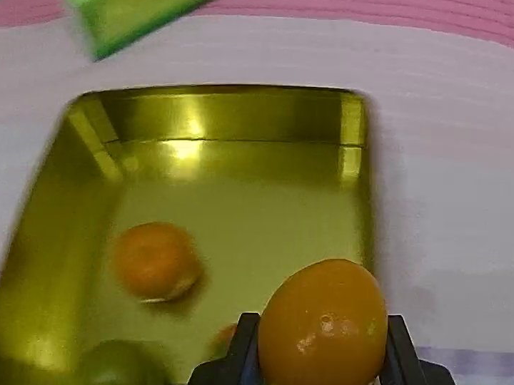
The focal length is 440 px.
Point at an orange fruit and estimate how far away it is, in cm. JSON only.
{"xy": [323, 332], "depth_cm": 9.4}
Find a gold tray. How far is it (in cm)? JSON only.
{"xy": [45, 228], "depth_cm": 20.1}
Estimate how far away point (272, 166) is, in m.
0.251
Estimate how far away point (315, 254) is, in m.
0.224
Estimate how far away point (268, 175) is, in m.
0.248
